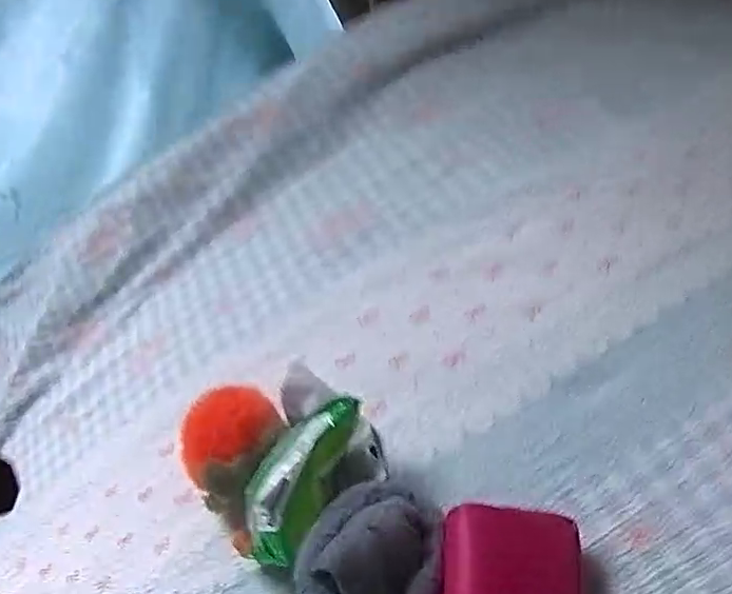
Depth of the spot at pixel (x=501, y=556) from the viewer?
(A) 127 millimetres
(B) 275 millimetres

B

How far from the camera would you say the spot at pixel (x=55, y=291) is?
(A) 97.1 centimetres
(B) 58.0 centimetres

B

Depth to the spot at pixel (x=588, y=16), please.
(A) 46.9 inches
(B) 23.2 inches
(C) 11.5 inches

B

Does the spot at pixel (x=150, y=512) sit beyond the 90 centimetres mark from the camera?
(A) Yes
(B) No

B

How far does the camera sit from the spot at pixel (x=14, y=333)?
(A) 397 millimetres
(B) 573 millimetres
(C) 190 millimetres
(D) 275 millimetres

B

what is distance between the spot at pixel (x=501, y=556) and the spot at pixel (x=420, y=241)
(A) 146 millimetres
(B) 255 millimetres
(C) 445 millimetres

B

